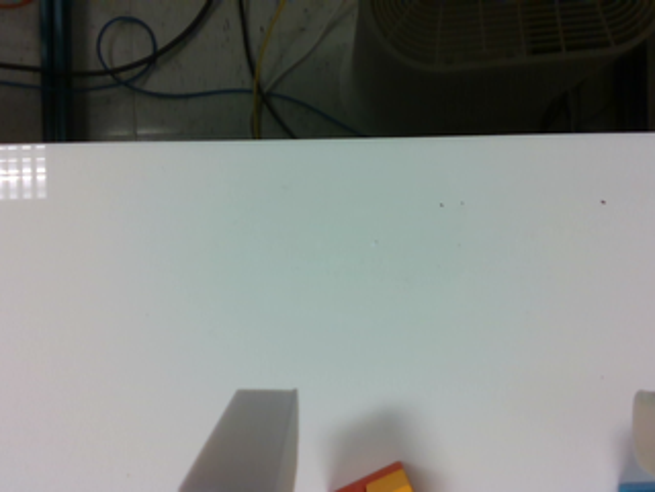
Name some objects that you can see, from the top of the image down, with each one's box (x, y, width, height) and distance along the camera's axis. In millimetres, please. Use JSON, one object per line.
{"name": "black cable", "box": [237, 0, 60, 139], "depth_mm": 1211}
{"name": "black cable", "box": [0, 0, 215, 78], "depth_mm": 1213}

